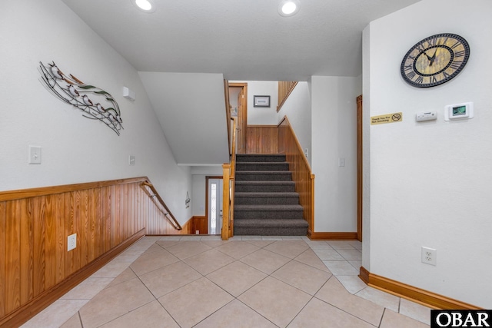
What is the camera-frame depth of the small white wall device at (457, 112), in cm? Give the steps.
Edges: (444, 113), (473, 110)
True size across the view ≈ 19.3 cm
Size in pixels = √((473 - 444)² + (113 - 110)²) = 29 px
Focal length ≈ 180 px
Depth = focal length · true size / size in pixels = 180 · 19.3 / 29 = 119.8 cm
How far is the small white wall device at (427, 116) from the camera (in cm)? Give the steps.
Edges: (415, 117), (437, 115)
True size across the view ≈ 15.7 cm
Size in pixels = √((437 - 415)² + (117 - 115)²) = 22 px
Depth = focal length · true size / size in pixels = 180 · 15.7 / 22 = 128.5 cm
